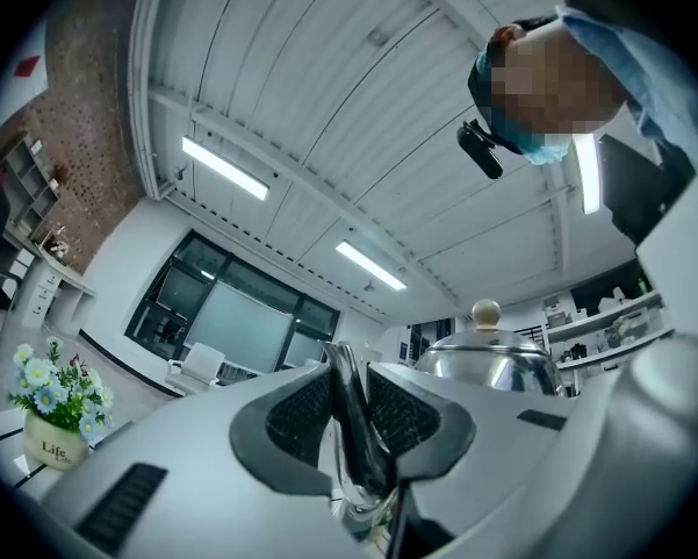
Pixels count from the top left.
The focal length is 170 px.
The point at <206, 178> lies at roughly 2.0 m from the camera.
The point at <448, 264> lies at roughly 2.4 m from the camera.
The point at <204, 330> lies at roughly 2.4 m from the camera.
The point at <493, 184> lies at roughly 1.3 m from the camera.
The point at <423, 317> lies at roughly 3.6 m from the camera.
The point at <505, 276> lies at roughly 2.2 m from the camera.
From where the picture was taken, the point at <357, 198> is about 1.9 m away.
